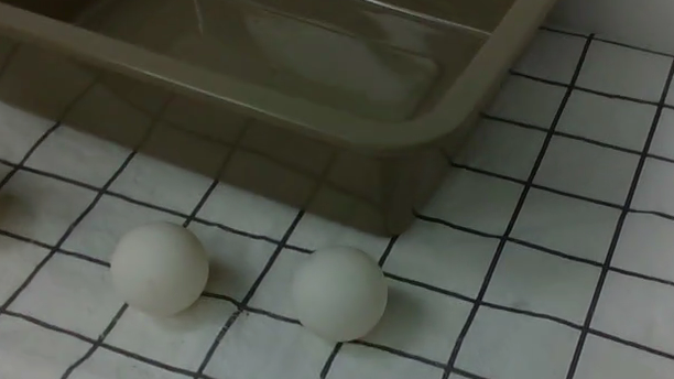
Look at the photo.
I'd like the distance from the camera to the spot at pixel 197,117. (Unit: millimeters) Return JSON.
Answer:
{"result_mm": 444}
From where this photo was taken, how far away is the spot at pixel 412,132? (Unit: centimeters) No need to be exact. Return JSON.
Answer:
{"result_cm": 38}
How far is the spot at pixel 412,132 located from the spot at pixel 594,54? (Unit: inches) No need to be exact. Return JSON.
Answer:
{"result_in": 8}
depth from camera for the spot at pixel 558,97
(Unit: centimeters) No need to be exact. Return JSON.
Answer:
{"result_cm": 53}
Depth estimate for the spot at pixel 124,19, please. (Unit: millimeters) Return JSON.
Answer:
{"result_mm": 591}
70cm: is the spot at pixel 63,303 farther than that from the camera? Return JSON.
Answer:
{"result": false}
